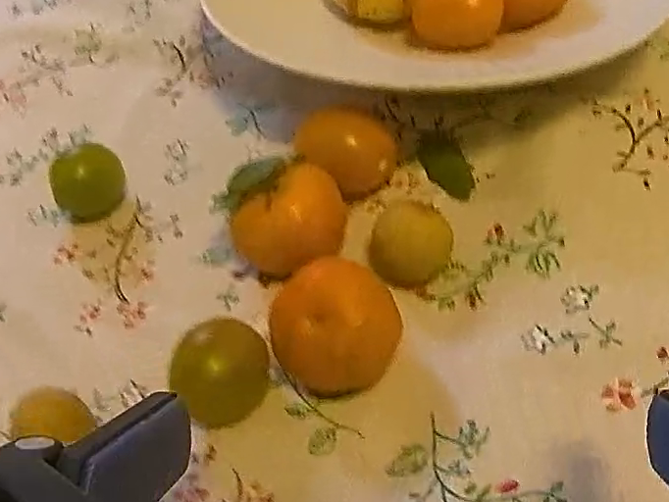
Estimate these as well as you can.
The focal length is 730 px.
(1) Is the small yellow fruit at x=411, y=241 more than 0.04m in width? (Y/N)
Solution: N.
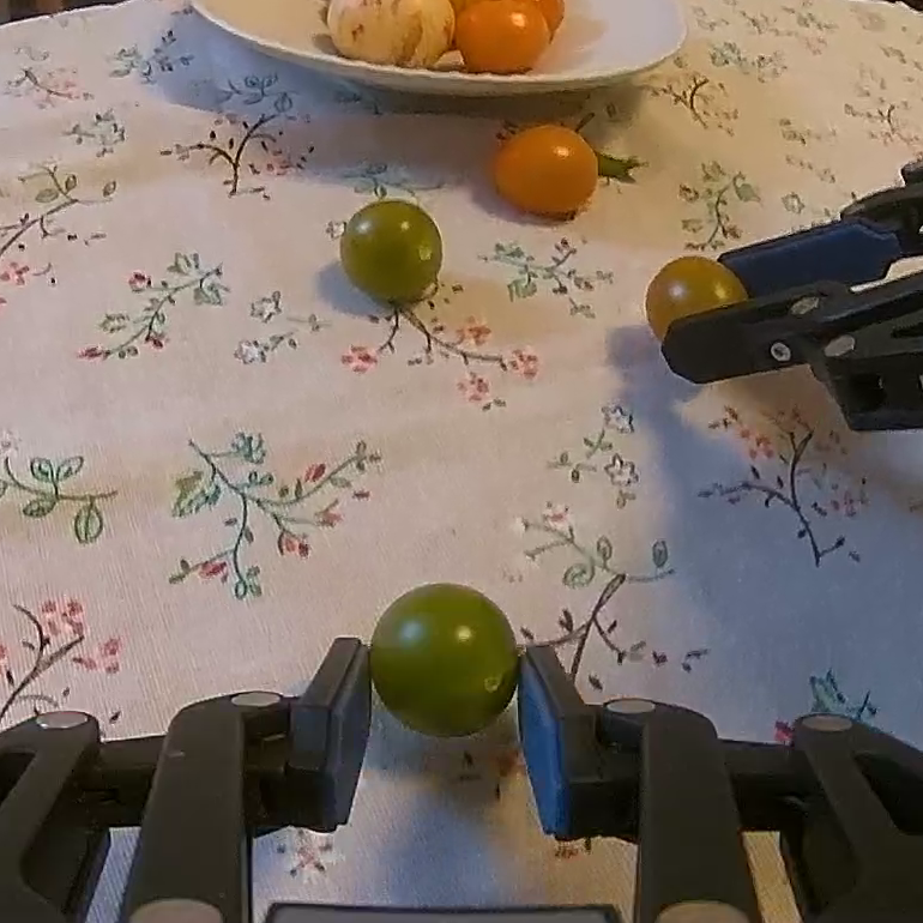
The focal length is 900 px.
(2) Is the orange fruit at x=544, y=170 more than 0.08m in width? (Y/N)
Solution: N.
